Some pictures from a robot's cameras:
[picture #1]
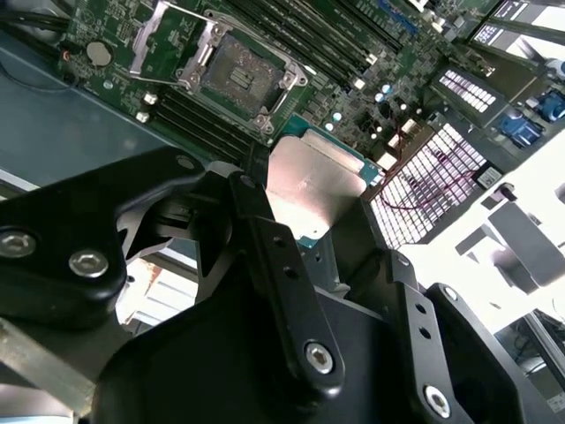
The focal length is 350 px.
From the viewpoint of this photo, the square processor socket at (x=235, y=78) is 31.3 cm away.
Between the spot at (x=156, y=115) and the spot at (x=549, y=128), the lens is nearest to the spot at (x=549, y=128).
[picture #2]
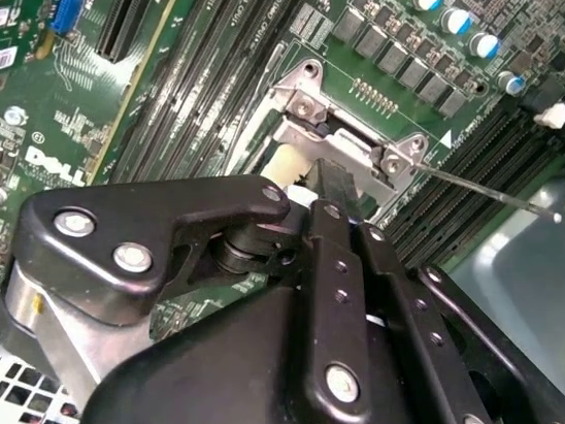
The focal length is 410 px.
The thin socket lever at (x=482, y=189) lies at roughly 13.7 cm from the camera.
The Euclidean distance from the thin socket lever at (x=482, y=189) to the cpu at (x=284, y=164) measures 7.7 cm.
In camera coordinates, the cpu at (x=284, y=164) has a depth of 17.3 cm.
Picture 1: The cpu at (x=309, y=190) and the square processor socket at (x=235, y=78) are 20.6 cm apart.
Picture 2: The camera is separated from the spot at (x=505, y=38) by 15.2 cm.
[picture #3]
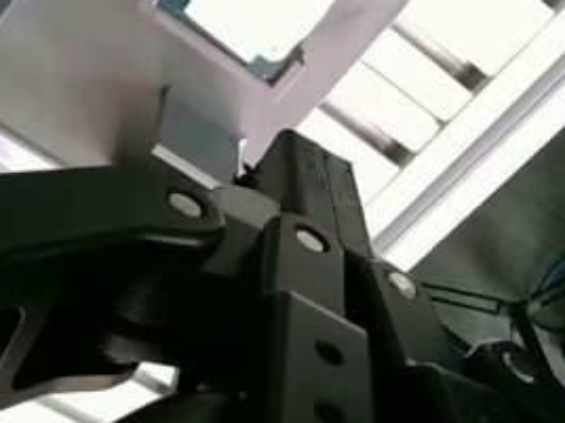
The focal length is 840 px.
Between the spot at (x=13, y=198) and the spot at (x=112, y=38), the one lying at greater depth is the spot at (x=112, y=38).
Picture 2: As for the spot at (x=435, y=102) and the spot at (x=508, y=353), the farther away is the spot at (x=435, y=102).
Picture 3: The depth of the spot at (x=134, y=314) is 11.3 cm.
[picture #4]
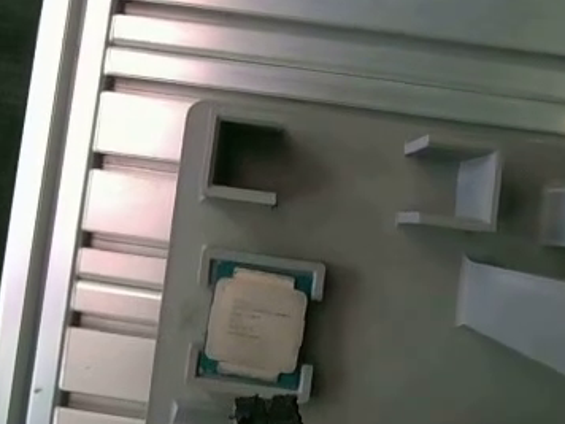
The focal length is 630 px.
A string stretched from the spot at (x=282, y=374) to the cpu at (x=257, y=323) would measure 2.6 cm.
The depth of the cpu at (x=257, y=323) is 29.3 cm.
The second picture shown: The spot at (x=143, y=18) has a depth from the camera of 15.2 cm.
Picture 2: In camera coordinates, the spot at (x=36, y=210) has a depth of 6.9 cm.
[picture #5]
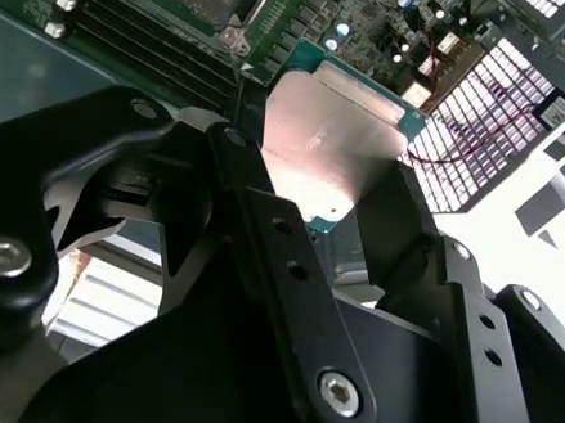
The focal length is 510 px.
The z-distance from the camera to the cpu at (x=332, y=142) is 14.5 cm.
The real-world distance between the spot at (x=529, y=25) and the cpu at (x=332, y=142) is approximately 15.2 cm.
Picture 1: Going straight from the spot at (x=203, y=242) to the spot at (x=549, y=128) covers 20.8 cm.
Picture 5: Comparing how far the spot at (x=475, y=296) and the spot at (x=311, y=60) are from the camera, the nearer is the spot at (x=475, y=296).
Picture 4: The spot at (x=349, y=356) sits 31.1 cm from the camera.
